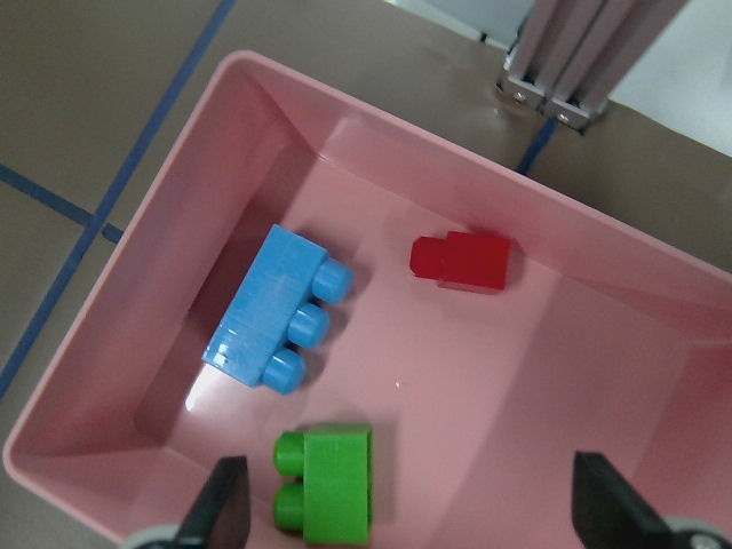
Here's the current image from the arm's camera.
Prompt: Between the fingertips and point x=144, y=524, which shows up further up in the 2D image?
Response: The fingertips

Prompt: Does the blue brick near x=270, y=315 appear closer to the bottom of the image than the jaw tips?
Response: No

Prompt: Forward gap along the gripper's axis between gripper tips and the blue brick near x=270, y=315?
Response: 17.7 centimetres

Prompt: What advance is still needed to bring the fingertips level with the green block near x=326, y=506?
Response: 15.3 centimetres

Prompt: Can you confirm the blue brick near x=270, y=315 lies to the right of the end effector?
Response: No

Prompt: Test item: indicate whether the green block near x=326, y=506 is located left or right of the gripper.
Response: Left

